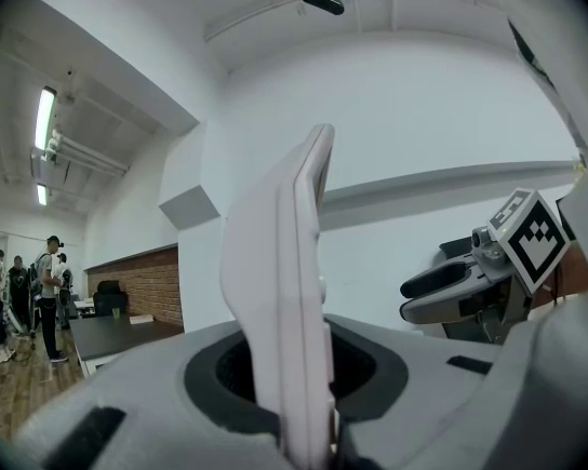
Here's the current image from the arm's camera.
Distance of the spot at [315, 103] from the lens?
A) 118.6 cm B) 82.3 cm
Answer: B
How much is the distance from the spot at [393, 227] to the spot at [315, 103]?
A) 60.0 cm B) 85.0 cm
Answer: B
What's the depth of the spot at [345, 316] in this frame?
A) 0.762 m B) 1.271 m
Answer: A
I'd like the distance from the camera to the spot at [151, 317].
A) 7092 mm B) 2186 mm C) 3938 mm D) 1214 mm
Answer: D
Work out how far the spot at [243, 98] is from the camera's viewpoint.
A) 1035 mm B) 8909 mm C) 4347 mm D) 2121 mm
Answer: A
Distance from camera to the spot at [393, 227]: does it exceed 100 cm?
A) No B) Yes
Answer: A
